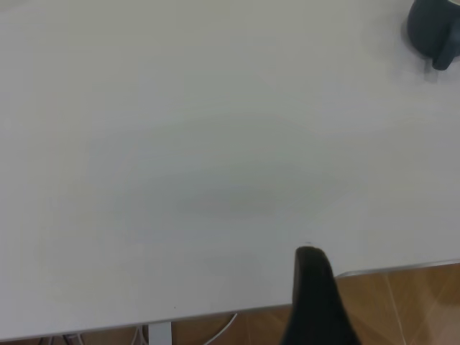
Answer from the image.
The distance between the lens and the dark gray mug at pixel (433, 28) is 0.490 m.
